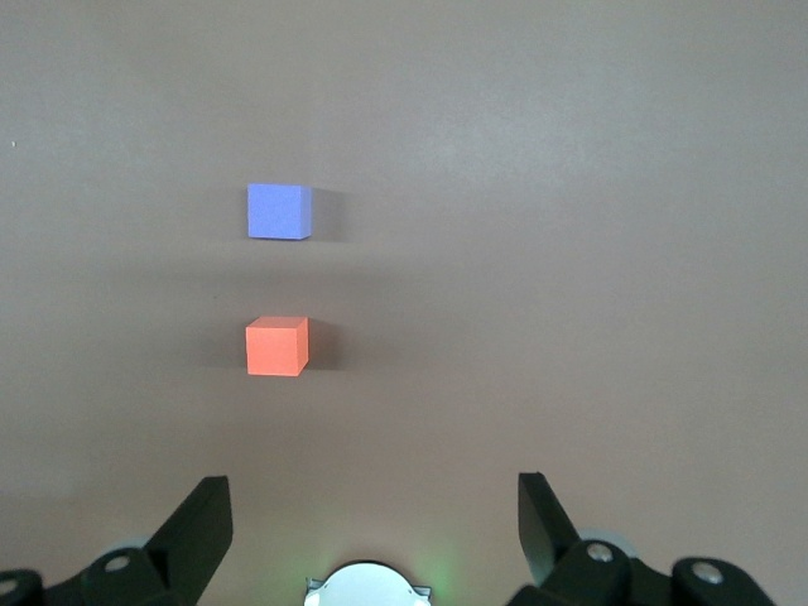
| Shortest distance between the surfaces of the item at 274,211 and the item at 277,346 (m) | 0.101 m |
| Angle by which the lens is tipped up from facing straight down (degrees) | 13 deg |
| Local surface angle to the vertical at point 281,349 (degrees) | 89 deg |
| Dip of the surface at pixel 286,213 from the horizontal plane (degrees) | 2 deg |
